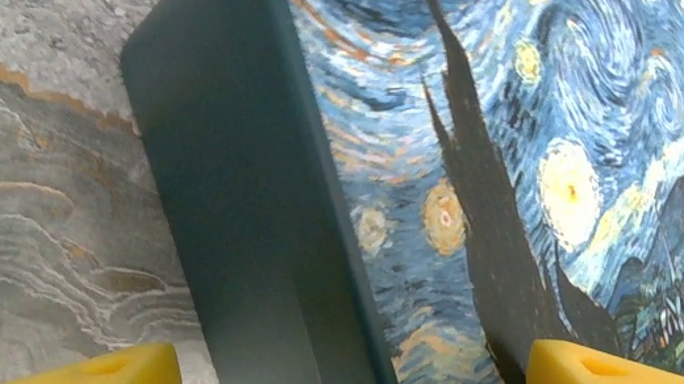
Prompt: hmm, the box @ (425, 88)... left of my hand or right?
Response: right

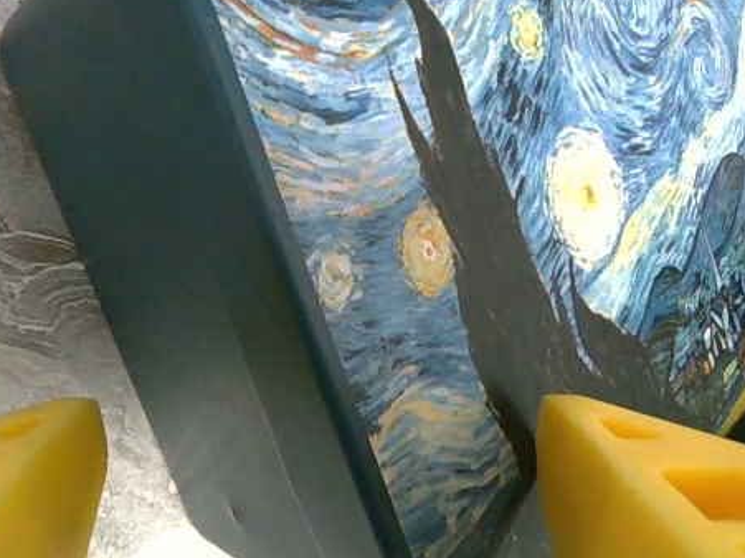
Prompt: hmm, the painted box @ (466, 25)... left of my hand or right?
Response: right

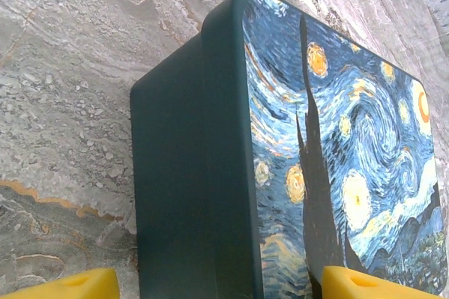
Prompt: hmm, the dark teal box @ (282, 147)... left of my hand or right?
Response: right

